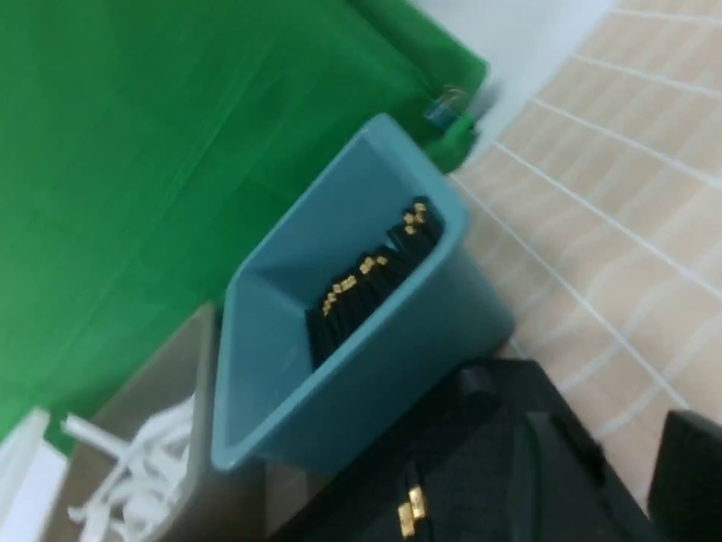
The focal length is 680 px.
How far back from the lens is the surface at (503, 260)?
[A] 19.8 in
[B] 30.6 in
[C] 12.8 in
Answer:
[A]
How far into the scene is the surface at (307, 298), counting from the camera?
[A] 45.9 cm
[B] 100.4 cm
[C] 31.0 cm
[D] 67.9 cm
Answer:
[D]
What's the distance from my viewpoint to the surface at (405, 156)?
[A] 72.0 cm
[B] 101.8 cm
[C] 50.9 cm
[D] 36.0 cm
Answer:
[C]
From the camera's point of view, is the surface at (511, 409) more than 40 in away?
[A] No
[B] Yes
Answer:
[A]
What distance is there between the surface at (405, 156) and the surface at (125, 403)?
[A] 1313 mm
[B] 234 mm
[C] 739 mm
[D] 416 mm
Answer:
[D]
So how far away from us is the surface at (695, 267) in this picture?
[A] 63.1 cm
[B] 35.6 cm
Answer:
[B]
